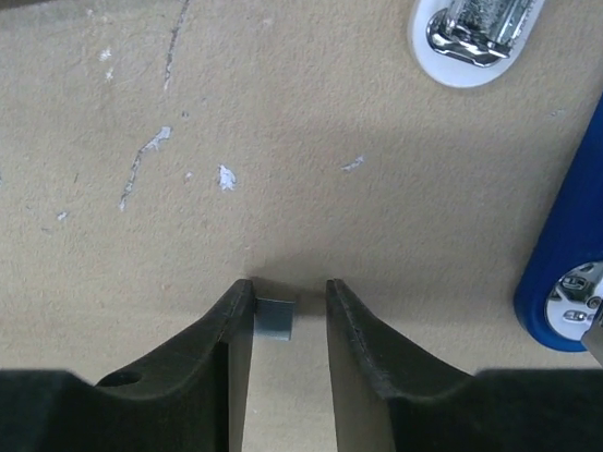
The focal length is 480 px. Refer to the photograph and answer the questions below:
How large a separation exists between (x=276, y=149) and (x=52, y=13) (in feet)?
0.219

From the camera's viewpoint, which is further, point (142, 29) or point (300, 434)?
point (300, 434)

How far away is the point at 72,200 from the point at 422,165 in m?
0.104

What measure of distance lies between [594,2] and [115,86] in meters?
0.123

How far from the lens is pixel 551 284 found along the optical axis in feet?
0.459

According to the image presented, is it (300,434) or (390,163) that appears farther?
(300,434)

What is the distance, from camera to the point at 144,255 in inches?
5.86

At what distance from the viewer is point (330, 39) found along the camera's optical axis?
0.400ft

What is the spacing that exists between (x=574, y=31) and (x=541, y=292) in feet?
0.237

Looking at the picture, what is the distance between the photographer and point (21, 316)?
0.525 feet

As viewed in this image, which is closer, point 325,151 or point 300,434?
point 325,151

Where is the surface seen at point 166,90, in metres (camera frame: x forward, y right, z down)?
(0.128, -0.037, -0.036)

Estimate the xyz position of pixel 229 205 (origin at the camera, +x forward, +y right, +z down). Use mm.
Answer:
(141, -22, -6)

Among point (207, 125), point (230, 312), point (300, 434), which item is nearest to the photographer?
point (230, 312)

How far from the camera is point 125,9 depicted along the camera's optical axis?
0.120 meters

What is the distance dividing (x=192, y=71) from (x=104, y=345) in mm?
100

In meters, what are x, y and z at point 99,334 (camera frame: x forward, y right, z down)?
(0.162, -0.070, 0.038)

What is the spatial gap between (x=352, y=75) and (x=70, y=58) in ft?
0.246

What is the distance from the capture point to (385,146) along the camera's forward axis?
13.3cm

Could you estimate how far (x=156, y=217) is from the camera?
0.143 meters

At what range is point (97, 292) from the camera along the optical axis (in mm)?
155

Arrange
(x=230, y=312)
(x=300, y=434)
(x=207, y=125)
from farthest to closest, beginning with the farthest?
1. (x=300, y=434)
2. (x=207, y=125)
3. (x=230, y=312)

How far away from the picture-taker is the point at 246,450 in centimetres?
18.3
